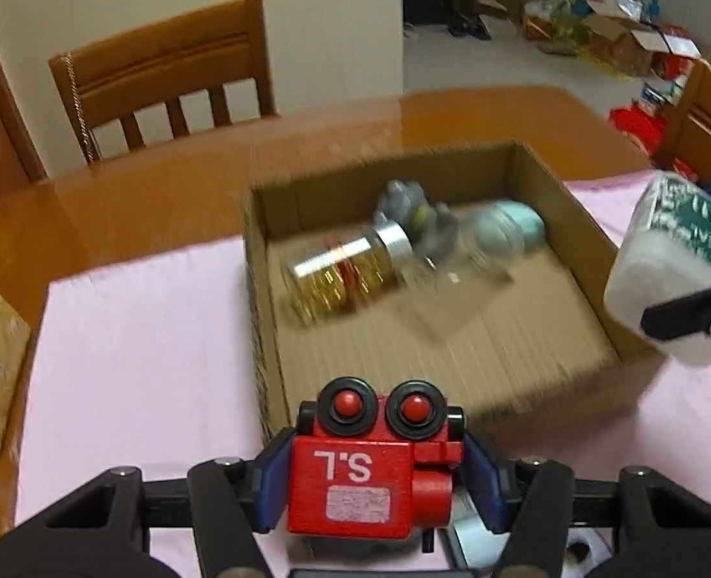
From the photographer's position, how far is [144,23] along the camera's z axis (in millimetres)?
1628

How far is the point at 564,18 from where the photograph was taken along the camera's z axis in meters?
2.795

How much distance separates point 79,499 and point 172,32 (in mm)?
832

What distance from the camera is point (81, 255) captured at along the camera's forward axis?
45.6 cm

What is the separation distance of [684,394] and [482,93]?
20.05 inches

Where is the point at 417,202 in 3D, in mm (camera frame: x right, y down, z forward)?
(49, -70, 378)

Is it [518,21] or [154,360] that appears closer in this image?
[154,360]

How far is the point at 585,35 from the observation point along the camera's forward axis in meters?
2.723

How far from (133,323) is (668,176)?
404 millimetres

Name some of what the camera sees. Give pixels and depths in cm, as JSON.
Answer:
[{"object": "red toy", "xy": [369, 472], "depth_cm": 12.2}, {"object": "box", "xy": [569, 205], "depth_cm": 34.9}]

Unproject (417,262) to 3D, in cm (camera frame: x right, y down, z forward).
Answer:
(4.7, -2.1, 36.3)

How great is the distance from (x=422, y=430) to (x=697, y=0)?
4.885 meters

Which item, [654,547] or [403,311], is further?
[403,311]

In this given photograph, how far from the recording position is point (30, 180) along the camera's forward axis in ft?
6.079

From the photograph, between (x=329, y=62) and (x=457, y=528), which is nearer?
(x=457, y=528)

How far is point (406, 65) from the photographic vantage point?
8.521 feet

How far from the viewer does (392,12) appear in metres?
1.861

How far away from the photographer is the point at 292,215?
1.354ft
